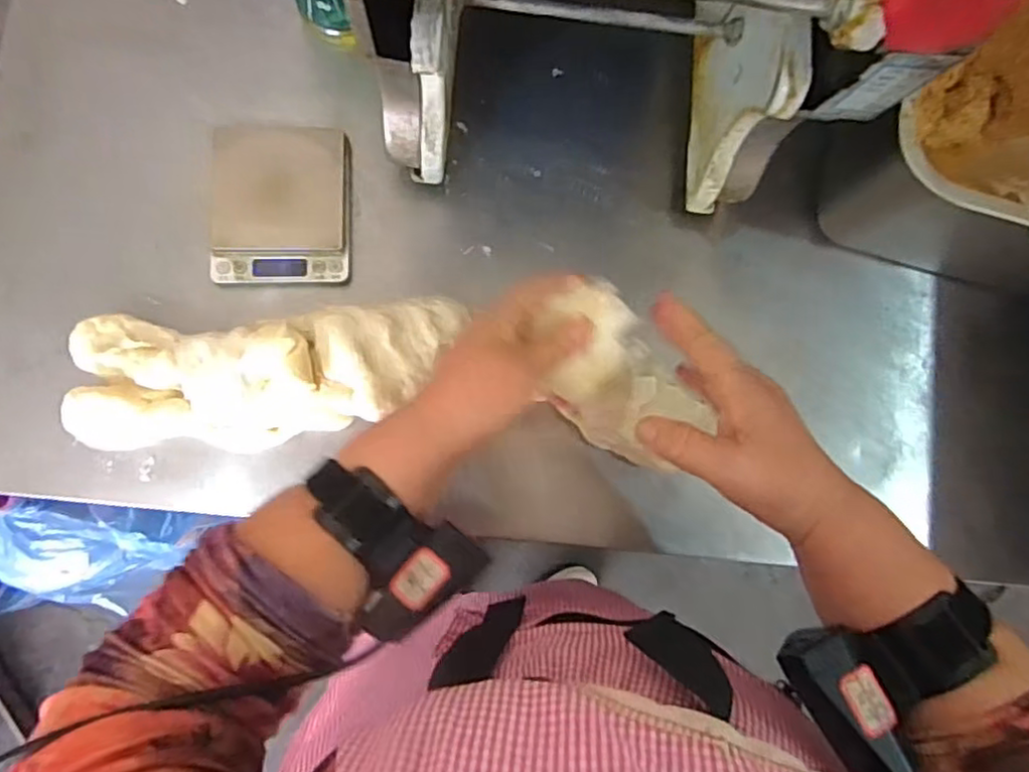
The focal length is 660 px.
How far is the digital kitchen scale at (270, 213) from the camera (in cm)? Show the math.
Endpoints: (280, 125), (280, 285)
True size ≈ 12.6 cm
Apparent size = 285 − 125 = 160 px
Depth = focal length × true size / apparent size = 660 × 12.6 / 160 = 52.0 cm
